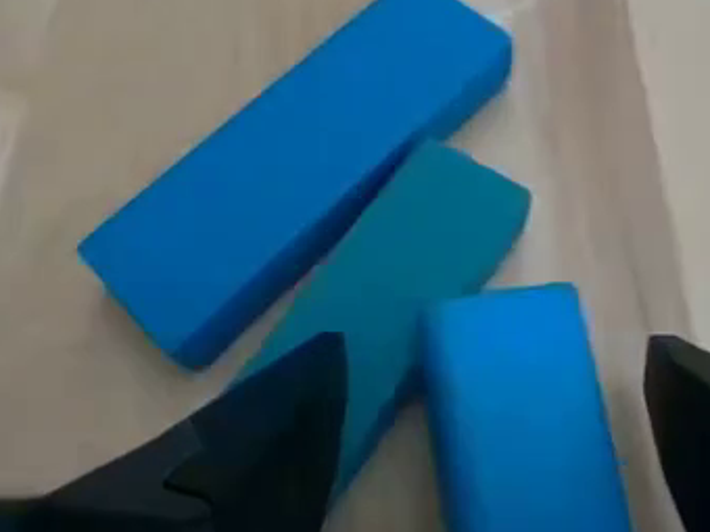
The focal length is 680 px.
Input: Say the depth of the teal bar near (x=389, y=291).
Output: 10.5 centimetres
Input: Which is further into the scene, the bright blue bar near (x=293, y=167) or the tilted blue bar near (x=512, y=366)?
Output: the bright blue bar
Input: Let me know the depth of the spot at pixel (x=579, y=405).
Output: 9.0 centimetres
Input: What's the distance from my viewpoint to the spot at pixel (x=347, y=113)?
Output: 11.9 centimetres
